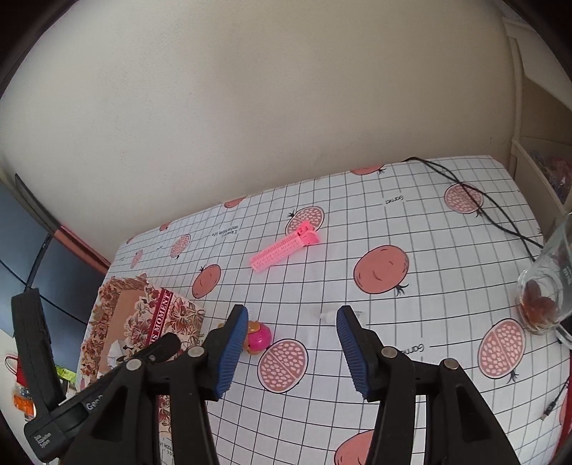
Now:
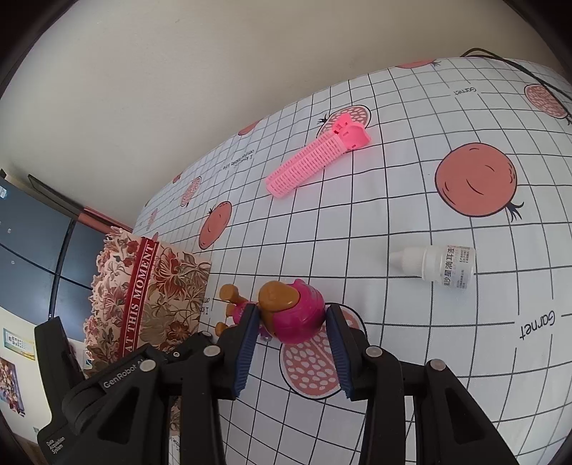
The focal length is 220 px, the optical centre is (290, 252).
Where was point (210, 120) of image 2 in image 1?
[200, 183]
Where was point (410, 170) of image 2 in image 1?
[340, 264]
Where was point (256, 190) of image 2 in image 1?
[240, 262]
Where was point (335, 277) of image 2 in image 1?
[291, 324]
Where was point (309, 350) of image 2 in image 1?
[275, 365]
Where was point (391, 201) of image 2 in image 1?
[326, 283]
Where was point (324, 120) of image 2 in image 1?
[292, 215]
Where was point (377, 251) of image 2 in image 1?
[315, 311]
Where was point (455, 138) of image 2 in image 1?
[373, 242]
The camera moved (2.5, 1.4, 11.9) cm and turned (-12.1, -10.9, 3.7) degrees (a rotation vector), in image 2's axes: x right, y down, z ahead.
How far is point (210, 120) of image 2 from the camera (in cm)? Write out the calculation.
Match in image 1: (200, 183)
Lens distortion: too large to triangulate
Depth by eye ≈ 40.9 cm
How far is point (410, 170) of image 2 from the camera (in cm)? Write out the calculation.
Match in image 1: (340, 264)
Lens distortion: too large to triangulate
Depth by eye ≈ 14.0 cm
